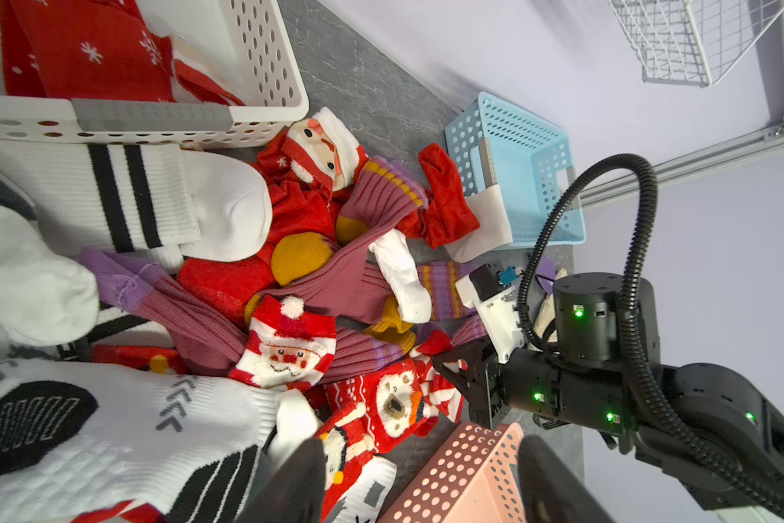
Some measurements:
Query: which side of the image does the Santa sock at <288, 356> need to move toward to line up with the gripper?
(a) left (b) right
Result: b
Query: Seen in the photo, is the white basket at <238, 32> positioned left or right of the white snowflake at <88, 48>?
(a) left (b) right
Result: b
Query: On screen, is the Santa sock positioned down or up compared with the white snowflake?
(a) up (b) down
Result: b
